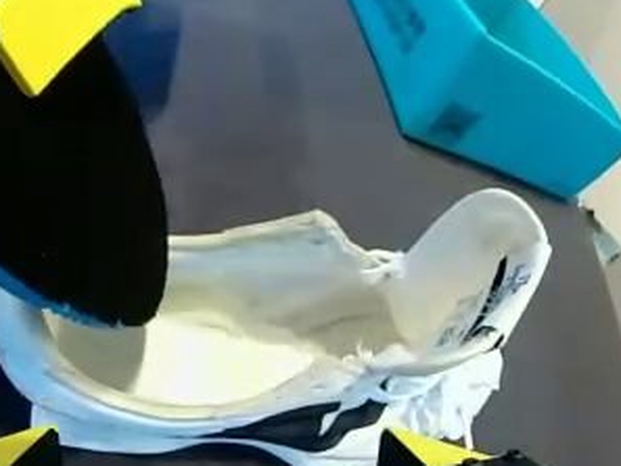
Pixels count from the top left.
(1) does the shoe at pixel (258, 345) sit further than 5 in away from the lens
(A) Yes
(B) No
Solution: (A)
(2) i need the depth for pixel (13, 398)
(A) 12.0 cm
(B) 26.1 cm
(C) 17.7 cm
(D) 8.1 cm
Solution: (C)
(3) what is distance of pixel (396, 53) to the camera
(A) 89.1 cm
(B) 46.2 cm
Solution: (B)
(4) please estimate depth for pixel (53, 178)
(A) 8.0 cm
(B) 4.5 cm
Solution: (A)
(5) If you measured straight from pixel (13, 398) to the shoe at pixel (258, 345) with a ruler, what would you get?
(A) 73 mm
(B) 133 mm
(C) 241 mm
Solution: (B)
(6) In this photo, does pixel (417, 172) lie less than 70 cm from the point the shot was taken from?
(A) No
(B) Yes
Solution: (B)
